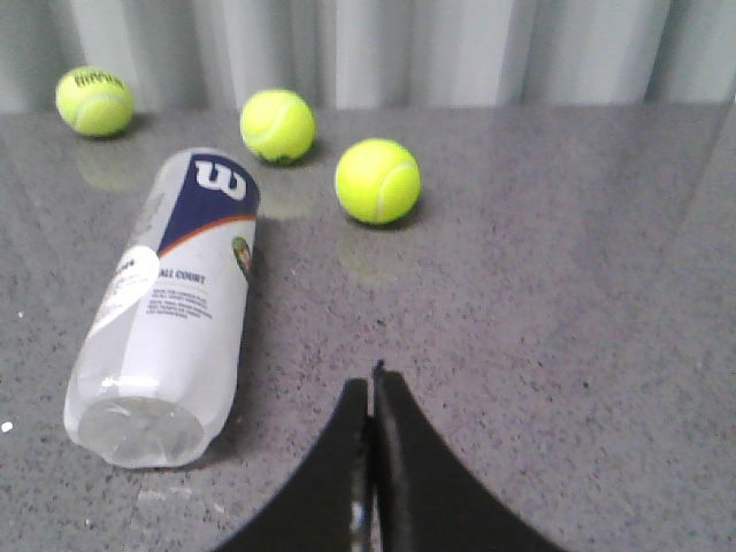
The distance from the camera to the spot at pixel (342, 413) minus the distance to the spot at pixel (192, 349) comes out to -0.176 meters.
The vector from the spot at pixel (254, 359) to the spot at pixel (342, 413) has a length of 0.260 meters.
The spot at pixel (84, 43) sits 0.612 meters from the camera.
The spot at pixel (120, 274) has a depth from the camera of 0.308 meters.
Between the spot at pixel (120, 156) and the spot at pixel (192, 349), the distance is 0.351 meters.
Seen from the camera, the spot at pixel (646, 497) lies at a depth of 0.277 meters.
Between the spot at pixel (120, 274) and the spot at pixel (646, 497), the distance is 0.292 meters.
